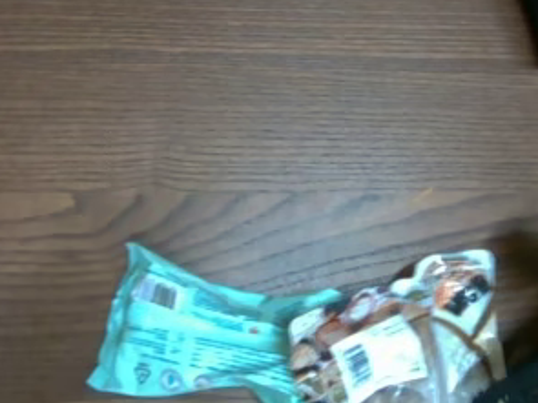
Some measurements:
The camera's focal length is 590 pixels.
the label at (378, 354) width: 3.5 cm
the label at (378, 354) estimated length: 5.3 cm
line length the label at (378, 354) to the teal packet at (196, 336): 10.9 cm
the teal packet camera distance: 32.7 cm
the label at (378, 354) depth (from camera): 35.4 cm
